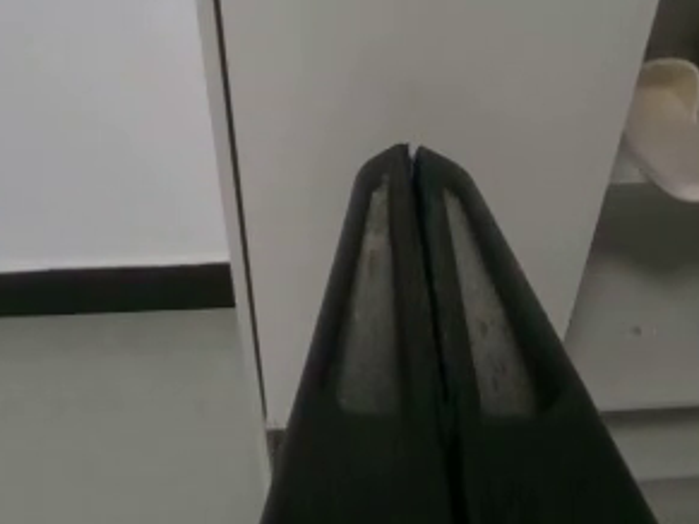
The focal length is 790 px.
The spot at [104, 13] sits 71.3 centimetres from the camera.
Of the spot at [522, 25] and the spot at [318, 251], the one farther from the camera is the spot at [318, 251].
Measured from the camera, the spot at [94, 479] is 83.9 centimetres away.
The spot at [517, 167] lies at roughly 51.4 centimetres from the camera.
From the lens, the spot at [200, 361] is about 93.4 centimetres away.
